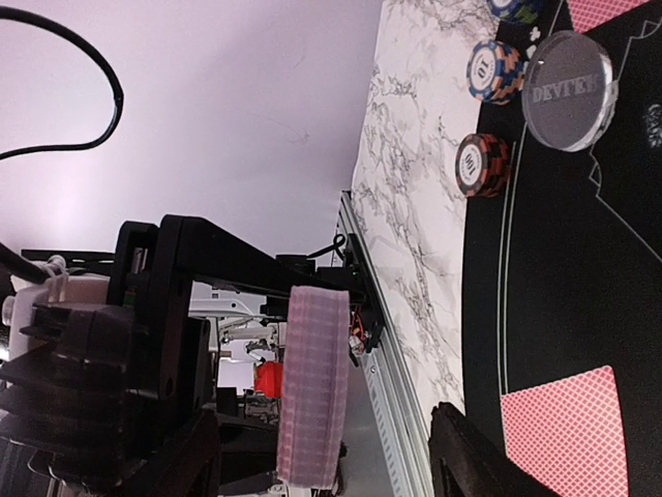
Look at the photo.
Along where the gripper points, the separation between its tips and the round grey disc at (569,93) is 85 mm.
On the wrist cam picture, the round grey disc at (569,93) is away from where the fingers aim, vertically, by 95 mm up.
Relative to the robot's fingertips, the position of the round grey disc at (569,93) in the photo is higher.
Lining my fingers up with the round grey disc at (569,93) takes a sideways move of 115 mm to the right.
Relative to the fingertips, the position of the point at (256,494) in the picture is lower.
